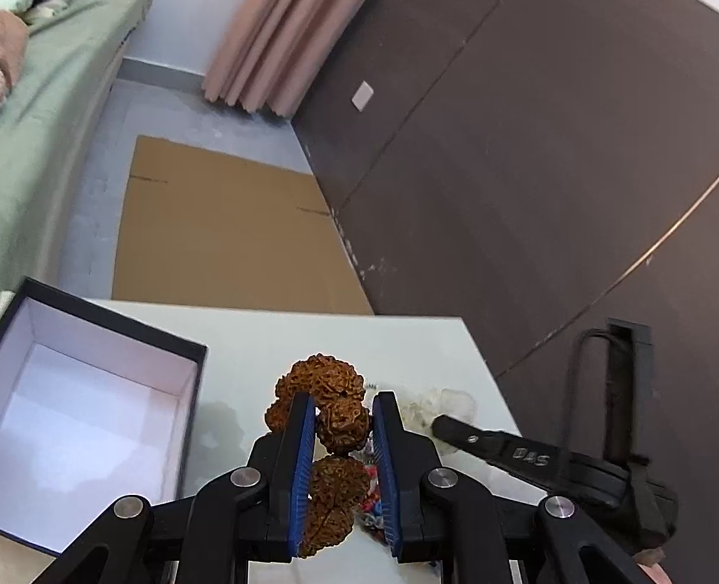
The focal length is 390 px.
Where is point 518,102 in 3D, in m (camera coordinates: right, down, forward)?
(0.373, -0.441, 0.768)

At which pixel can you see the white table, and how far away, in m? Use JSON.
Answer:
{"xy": [432, 344], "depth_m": 0.378}

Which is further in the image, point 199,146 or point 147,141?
point 199,146

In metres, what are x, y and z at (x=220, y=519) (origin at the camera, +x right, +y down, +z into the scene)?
(-0.026, 0.042, 0.060)

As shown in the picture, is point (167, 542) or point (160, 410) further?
point (160, 410)

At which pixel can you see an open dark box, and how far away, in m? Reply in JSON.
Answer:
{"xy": [74, 419], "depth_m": 0.157}

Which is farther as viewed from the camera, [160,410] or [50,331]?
[160,410]

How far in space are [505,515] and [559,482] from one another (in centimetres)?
11.7

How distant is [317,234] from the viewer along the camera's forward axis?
3.915 ft

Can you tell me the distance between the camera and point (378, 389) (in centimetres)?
30.5

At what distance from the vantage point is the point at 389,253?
1.07m

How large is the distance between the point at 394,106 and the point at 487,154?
0.41m

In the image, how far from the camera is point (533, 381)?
701 millimetres

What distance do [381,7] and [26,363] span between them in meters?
1.57

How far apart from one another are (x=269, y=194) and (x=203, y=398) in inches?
42.10

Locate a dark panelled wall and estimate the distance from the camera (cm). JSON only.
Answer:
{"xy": [558, 150], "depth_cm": 69.3}

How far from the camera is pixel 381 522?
21.2 cm

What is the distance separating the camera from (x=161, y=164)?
100.7 centimetres

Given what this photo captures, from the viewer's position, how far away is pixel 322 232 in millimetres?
1219

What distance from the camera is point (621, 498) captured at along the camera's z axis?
0.452 ft

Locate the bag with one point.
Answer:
(438, 401)
